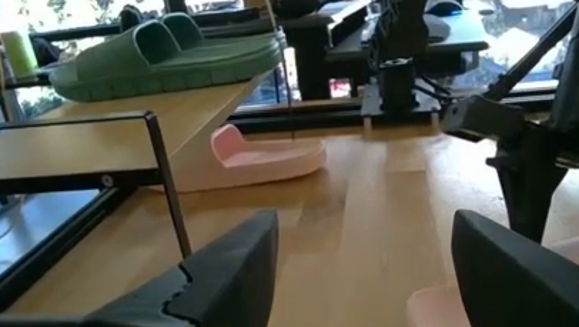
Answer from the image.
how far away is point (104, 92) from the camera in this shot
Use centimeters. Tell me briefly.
The depth of point (104, 92) is 43.4cm.
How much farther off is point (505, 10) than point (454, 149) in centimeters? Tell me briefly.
In this image, point (505, 10) is behind point (454, 149) by roughly 182.0cm.
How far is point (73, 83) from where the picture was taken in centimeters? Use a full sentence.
The distance from the camera to point (73, 83) comes out to 43.2cm.
